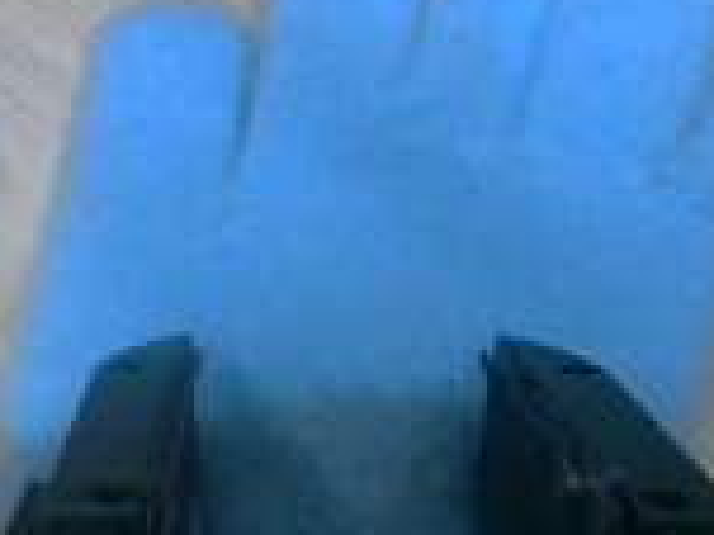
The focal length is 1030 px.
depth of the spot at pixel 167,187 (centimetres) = 12.0
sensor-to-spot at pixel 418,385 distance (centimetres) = 9.6
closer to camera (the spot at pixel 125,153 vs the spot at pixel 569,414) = spot at pixel 569,414
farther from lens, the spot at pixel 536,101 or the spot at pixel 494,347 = spot at pixel 536,101
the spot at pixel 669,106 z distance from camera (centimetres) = 12.6
